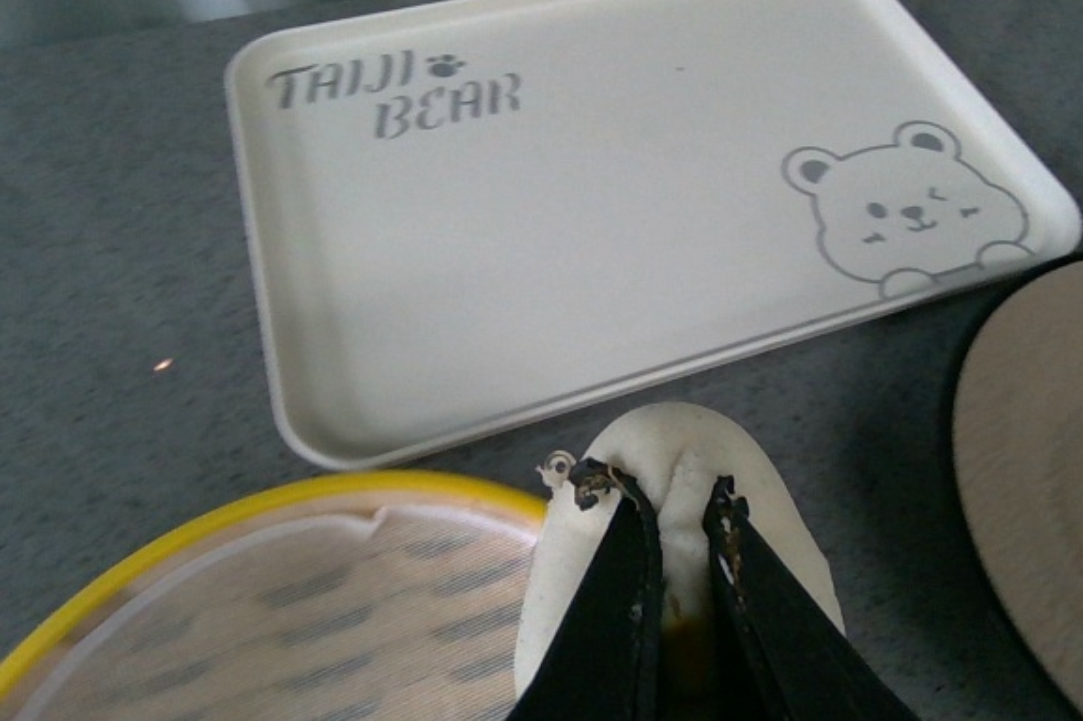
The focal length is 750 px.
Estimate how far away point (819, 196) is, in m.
0.385
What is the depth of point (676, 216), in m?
0.371
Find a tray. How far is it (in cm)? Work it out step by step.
Location: (539, 199)
Opposite edges: (253, 262), (1004, 125)
Apparent span = sqrt((1004 - 253)^2 + (262 - 125)^2) = 763 px
True span ≈ 39.4 cm
Depth = focal length * true span / apparent span = 750 * 39.4 / 763 = 38.7 cm
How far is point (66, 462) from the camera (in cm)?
28.7
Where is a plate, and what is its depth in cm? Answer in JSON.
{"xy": [1078, 397], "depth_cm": 30.2}
